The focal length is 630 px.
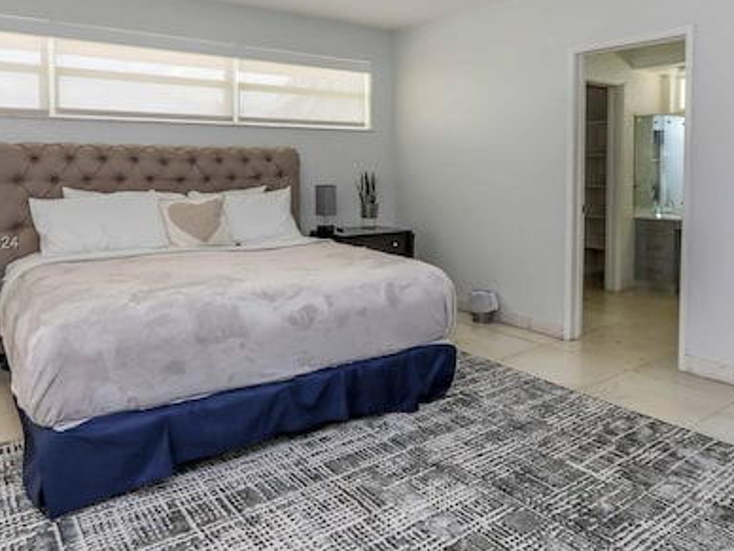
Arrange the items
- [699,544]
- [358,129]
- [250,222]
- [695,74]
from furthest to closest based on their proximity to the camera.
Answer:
[358,129]
[250,222]
[695,74]
[699,544]

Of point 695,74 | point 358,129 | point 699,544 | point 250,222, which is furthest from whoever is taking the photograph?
point 358,129

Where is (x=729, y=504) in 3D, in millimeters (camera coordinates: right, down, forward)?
(1328, 835, 2314)

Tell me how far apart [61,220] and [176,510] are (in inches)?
87.0

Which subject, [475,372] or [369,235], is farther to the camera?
[369,235]

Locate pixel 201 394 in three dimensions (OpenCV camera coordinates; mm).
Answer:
(-660, 473, 2562)

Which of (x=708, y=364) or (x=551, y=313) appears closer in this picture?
(x=708, y=364)

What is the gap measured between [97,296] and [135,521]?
2.79ft

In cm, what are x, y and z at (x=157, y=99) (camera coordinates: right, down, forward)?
(-153, -130, 459)

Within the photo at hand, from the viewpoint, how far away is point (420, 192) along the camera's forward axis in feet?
18.6

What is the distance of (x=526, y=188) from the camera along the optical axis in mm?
4701

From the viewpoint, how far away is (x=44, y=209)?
3.84 meters

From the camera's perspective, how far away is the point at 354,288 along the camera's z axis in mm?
2950

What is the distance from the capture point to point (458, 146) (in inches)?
206

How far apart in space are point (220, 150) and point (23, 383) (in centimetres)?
279

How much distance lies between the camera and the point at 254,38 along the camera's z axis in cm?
486

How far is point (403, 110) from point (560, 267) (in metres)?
2.19

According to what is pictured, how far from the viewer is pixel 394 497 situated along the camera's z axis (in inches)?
94.5

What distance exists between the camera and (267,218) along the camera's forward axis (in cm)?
441

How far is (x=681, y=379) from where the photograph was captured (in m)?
3.72

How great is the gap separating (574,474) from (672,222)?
451 centimetres

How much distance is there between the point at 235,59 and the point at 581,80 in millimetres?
2608

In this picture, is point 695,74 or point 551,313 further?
point 551,313
